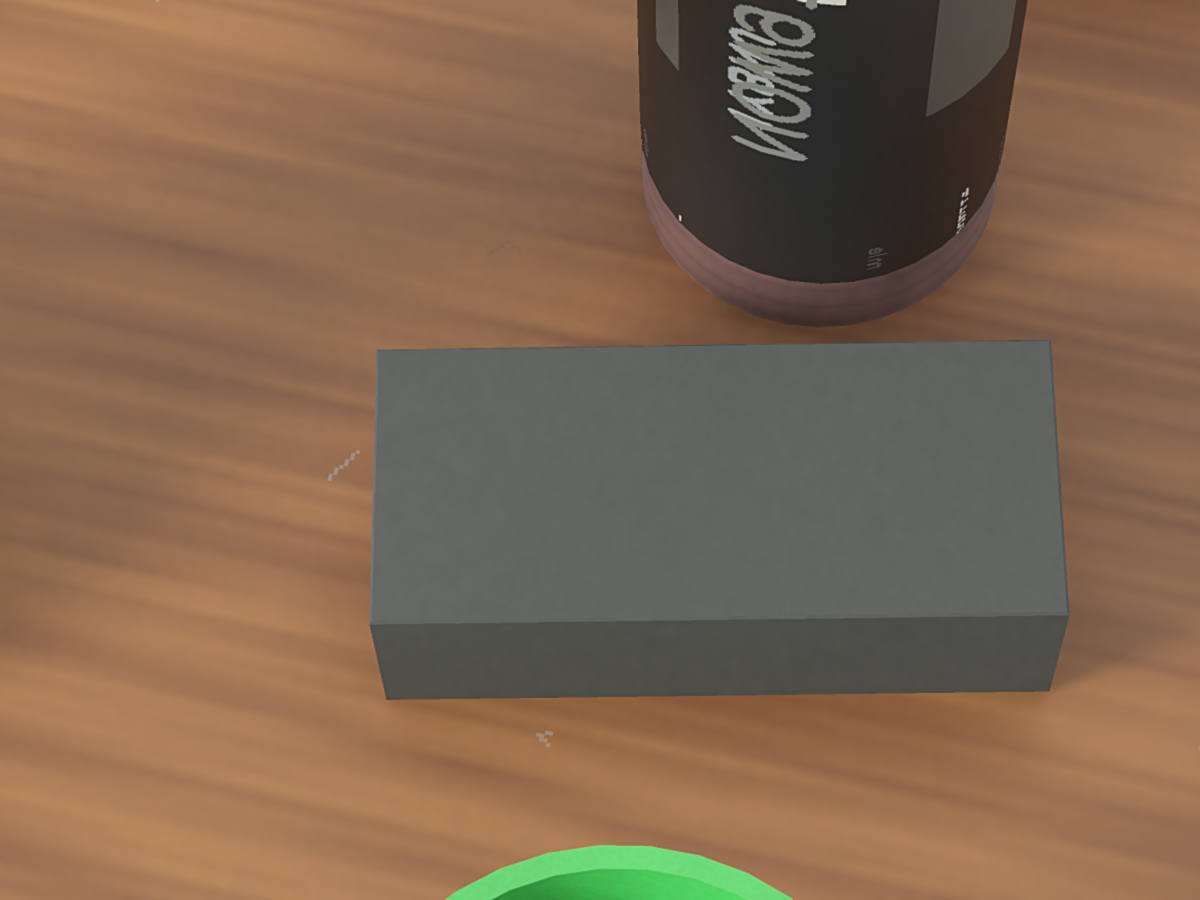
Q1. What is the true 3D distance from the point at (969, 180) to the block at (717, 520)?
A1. 6.9 centimeters

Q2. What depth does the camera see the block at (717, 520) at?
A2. 50.0 centimeters

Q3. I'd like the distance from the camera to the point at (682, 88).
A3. 50.2 centimeters

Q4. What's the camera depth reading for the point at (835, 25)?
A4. 46.6 centimeters

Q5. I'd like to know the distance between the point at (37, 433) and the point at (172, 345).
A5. 2.6 centimeters

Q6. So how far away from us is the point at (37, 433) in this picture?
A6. 54.3 centimeters

